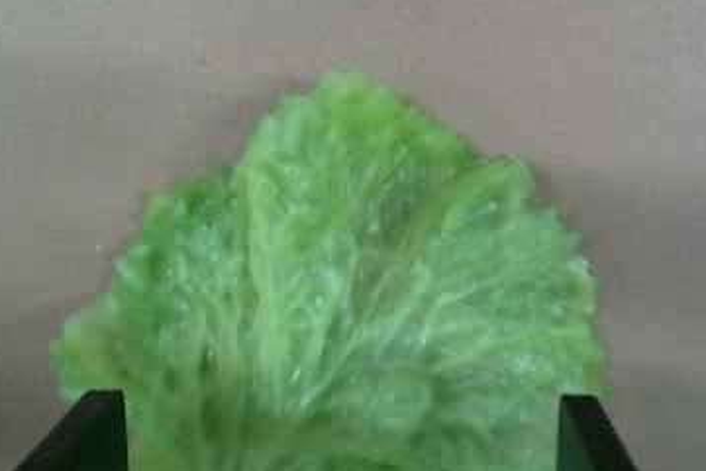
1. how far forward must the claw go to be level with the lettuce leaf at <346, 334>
0.007 m.
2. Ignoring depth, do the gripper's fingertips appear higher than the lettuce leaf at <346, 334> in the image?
No.
